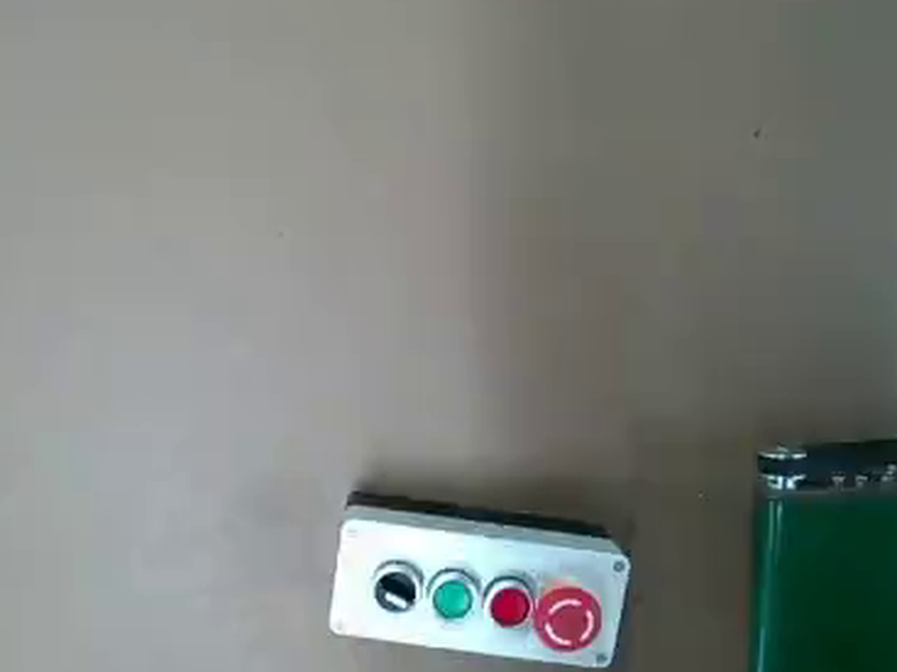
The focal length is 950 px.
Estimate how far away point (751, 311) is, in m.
0.599
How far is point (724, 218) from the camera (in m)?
0.590
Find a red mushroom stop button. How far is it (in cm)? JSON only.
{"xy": [568, 619], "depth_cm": 54.0}
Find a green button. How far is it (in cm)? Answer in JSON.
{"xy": [453, 595], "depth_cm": 54.8}
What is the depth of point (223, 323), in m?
0.598
